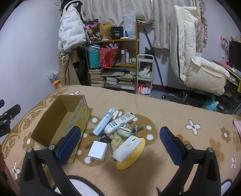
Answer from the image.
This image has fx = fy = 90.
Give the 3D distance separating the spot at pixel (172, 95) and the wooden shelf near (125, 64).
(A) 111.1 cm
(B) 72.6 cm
(B)
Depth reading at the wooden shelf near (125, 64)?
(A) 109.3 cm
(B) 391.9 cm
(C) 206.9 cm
(A)
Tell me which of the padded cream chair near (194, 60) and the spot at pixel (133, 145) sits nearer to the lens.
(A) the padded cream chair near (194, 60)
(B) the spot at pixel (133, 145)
(B)
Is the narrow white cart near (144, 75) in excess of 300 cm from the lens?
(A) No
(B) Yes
(A)
